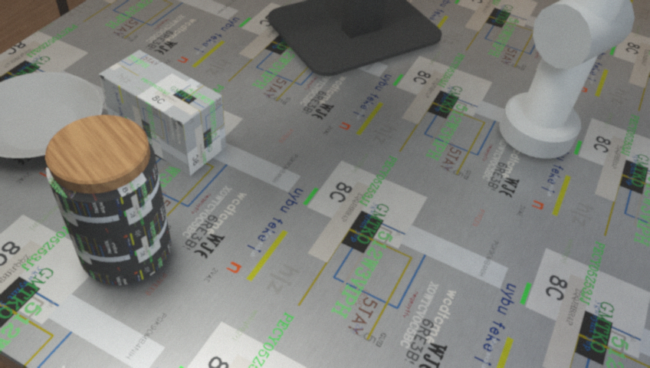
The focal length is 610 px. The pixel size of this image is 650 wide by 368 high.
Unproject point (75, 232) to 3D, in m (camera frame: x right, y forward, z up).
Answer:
(-0.216, 0.530, -0.042)

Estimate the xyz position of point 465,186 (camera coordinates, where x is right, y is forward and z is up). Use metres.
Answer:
(0.162, 0.706, -0.003)

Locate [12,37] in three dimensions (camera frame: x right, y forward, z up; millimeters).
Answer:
(-951, 1864, 445)

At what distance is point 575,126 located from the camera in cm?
73.7

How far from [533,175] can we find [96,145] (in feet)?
1.60

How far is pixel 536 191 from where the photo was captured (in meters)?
0.71

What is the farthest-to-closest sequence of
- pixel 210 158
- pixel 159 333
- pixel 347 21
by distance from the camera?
pixel 347 21 > pixel 210 158 > pixel 159 333

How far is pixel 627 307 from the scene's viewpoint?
61.0cm

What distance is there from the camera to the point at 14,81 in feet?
2.43

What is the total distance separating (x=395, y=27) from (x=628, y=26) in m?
0.34

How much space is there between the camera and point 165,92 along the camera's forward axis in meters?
0.66

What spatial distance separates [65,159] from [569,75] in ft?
1.71

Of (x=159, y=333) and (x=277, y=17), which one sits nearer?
(x=159, y=333)

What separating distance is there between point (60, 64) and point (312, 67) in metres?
0.33

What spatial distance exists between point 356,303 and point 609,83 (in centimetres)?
52.4

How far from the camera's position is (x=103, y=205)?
0.50 meters

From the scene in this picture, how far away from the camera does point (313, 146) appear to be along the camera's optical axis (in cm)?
73.2

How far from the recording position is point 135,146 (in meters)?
0.51

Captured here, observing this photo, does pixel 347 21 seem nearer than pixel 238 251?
No

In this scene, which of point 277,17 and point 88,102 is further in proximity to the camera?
point 277,17

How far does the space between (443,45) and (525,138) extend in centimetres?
23.0

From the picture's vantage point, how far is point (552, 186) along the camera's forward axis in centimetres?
71.6

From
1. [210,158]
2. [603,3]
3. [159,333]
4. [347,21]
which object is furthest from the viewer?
[347,21]
